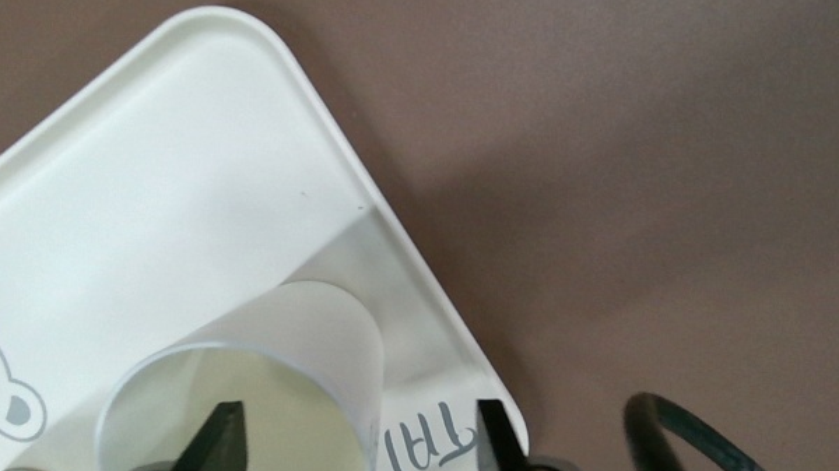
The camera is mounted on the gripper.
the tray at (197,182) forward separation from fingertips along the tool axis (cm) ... 5.7
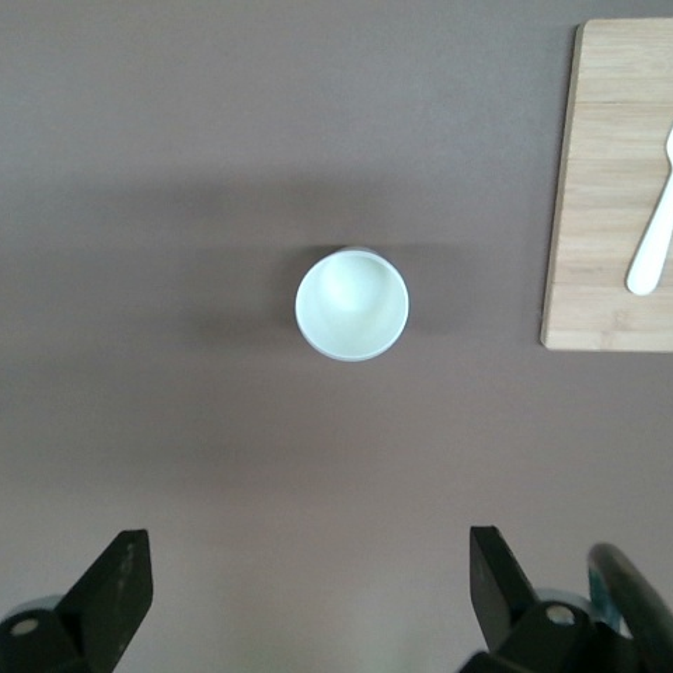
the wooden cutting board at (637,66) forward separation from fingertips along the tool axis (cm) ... 23.2
